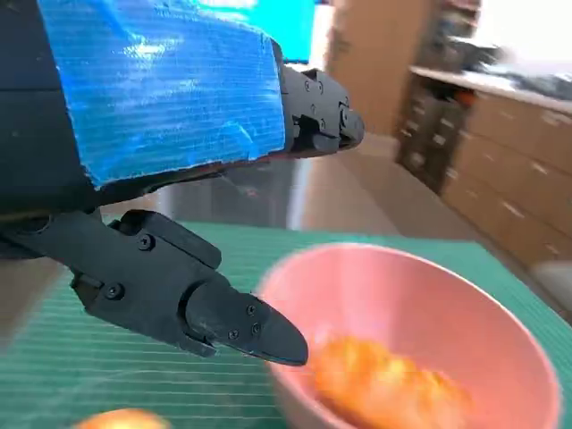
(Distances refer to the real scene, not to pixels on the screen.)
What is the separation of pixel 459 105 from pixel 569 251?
1.355 m

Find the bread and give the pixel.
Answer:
(385, 394)

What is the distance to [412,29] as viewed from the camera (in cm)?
272.1

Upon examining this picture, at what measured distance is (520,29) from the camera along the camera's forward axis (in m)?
2.396

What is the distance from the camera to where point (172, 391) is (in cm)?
27.4

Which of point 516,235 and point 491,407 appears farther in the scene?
point 516,235

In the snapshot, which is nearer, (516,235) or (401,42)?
(516,235)

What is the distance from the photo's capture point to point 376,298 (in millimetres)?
321

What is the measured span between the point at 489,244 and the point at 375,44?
1734 millimetres

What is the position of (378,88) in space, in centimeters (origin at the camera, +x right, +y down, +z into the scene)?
(77.7, -106.1, 289.9)

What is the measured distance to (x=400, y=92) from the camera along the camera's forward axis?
9.573 feet

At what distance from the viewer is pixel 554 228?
174.5cm

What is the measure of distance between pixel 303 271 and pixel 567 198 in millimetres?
1963

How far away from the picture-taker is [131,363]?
0.955 feet

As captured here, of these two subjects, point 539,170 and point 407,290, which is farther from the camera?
point 539,170

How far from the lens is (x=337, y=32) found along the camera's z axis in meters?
2.679

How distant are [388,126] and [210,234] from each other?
9.442 ft

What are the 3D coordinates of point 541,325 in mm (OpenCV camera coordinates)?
(302, 128, 408)
